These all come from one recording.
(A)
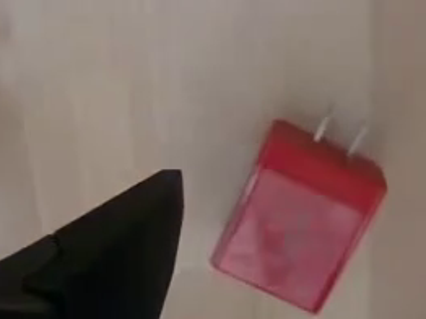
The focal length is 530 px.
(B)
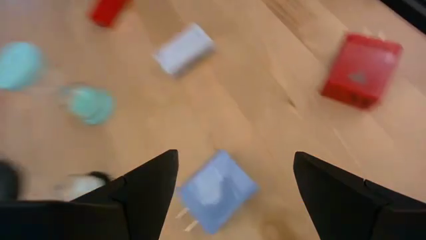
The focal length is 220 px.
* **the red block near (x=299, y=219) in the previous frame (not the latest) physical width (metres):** 0.045
